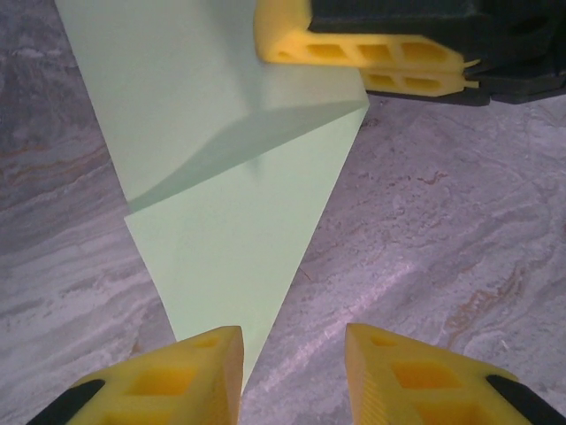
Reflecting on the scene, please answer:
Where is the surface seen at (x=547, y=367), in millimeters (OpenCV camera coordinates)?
(135, 80, 178)

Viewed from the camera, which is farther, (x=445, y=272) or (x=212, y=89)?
(x=445, y=272)

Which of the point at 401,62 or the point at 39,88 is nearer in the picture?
the point at 401,62

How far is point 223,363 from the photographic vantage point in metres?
0.071

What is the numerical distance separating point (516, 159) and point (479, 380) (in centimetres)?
15.6

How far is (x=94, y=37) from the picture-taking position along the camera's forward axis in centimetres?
13.6

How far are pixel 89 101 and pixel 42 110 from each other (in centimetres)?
1.7

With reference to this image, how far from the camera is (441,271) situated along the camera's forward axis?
167 millimetres

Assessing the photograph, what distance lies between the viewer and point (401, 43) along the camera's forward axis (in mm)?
74

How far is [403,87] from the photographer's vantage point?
101mm

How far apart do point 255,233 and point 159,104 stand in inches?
2.50

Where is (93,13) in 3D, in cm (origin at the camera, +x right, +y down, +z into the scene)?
(-7.7, -7.9, 13.6)

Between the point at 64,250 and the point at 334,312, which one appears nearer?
the point at 64,250

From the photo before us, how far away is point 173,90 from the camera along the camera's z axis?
5.19 inches

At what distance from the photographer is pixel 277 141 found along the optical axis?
0.366ft

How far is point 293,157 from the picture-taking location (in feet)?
0.355

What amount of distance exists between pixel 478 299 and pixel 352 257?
71mm

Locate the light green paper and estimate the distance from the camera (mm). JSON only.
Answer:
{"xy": [230, 221], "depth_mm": 123}
